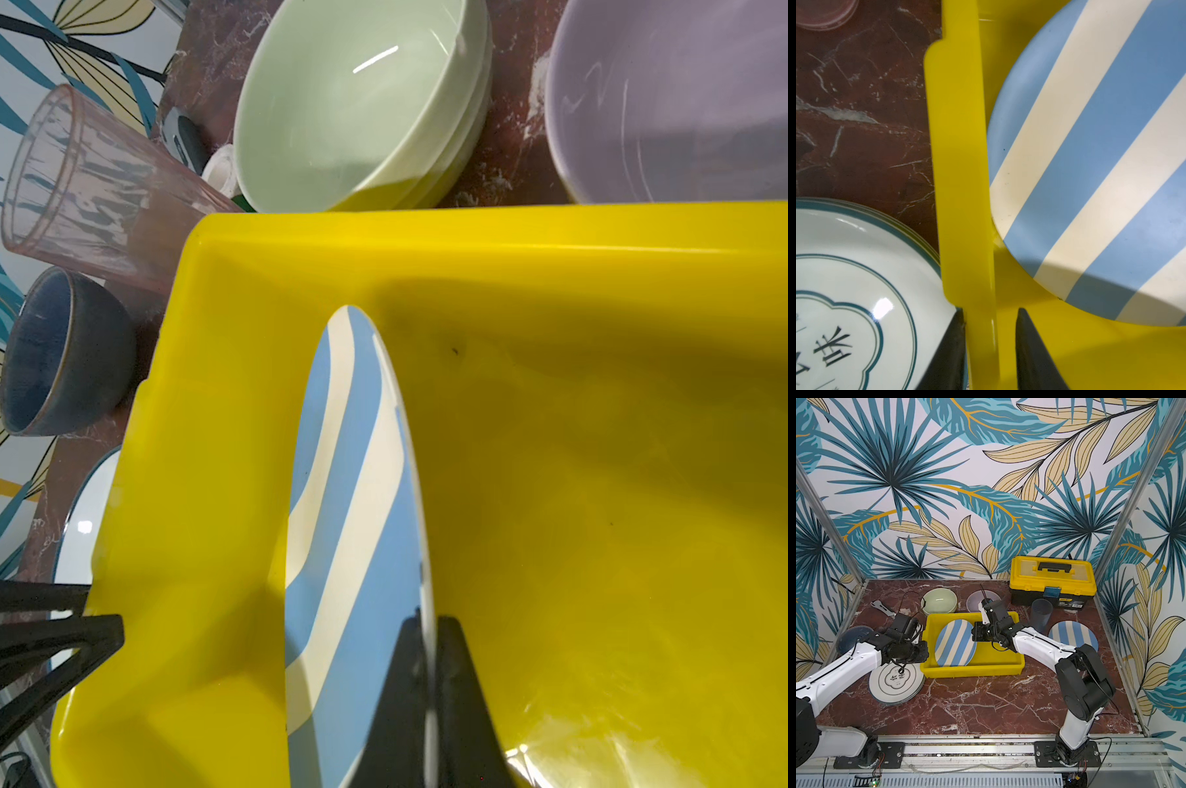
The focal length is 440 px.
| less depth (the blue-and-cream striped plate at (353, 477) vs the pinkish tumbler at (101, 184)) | blue-and-cream striped plate |
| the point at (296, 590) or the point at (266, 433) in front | point at (296, 590) |
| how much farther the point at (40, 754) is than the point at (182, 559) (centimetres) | 18.7 |
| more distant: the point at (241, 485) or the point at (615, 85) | point at (241, 485) |
